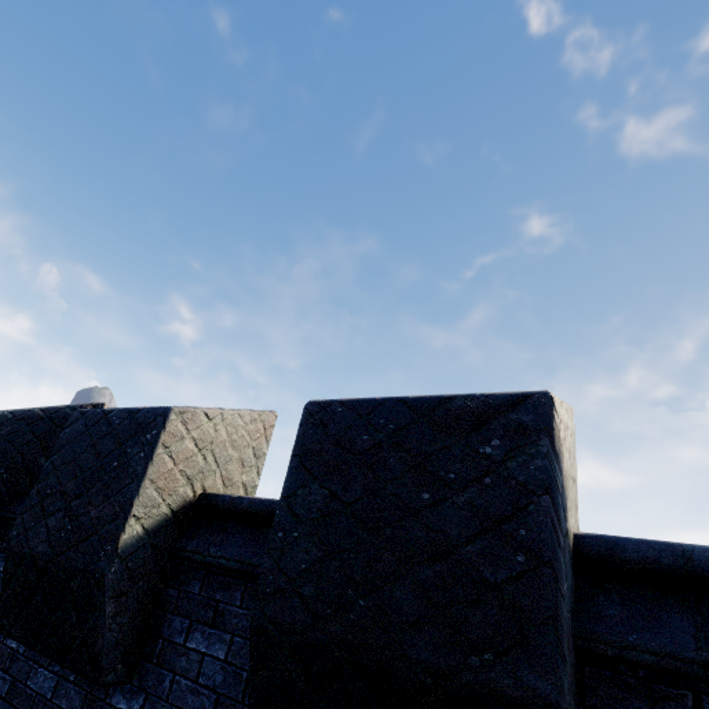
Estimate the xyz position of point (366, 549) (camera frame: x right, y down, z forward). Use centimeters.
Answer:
(5, 91, 196)

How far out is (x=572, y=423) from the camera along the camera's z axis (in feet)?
9.12

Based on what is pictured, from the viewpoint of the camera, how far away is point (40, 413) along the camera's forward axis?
4.82 meters

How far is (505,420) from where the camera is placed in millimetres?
2022

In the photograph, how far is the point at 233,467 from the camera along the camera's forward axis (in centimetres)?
368

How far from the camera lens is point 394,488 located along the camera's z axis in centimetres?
207

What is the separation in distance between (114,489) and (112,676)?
116 cm

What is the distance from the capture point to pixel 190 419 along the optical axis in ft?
10.9

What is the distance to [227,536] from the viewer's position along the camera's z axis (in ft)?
9.73

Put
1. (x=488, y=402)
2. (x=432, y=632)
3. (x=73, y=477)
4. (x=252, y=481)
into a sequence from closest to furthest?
(x=432, y=632) → (x=488, y=402) → (x=73, y=477) → (x=252, y=481)

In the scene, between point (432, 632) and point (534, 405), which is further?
point (534, 405)

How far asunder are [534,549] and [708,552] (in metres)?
0.82

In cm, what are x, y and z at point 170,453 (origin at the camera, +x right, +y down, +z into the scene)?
(-137, 76, 312)

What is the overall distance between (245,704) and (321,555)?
1127 millimetres

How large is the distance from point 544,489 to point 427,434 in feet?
1.84

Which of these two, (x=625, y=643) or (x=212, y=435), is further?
(x=212, y=435)

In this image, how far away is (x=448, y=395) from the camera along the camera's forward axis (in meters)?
2.24

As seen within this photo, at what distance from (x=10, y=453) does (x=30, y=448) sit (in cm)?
20

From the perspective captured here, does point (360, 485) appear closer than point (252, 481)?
Yes

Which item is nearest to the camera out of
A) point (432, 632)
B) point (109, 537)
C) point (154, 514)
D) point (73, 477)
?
point (432, 632)

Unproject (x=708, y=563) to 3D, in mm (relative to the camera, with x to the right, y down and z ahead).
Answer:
(1456, 885, 1883)

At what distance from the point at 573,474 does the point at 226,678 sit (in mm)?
2334

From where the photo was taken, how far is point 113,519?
2.80m
